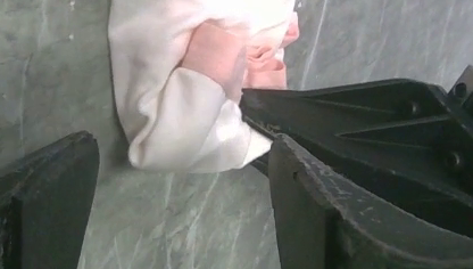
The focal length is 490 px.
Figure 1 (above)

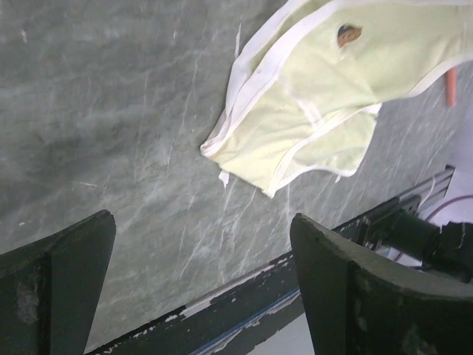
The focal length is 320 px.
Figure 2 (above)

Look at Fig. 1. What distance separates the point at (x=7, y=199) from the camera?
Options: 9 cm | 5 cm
9 cm
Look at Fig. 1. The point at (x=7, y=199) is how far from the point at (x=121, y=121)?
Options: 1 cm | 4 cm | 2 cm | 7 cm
7 cm
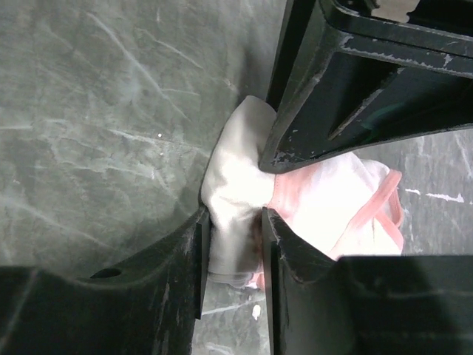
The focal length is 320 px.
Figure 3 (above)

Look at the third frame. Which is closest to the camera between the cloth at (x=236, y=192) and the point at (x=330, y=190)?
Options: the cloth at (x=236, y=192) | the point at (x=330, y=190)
the cloth at (x=236, y=192)
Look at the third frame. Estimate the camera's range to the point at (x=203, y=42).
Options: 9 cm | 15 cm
15 cm
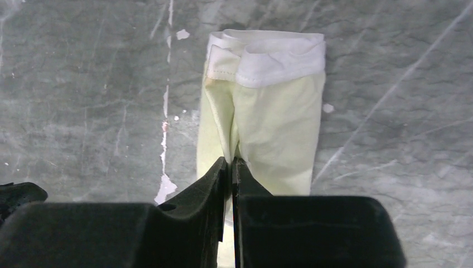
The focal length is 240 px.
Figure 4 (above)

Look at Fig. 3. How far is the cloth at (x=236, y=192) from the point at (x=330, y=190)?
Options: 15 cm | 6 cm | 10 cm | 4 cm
6 cm
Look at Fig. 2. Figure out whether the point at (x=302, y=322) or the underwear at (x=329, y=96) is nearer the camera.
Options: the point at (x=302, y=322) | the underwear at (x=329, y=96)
the underwear at (x=329, y=96)
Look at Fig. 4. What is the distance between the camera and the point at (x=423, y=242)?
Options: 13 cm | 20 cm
20 cm
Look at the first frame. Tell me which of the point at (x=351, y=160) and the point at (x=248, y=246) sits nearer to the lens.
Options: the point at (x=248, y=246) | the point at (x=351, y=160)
the point at (x=351, y=160)
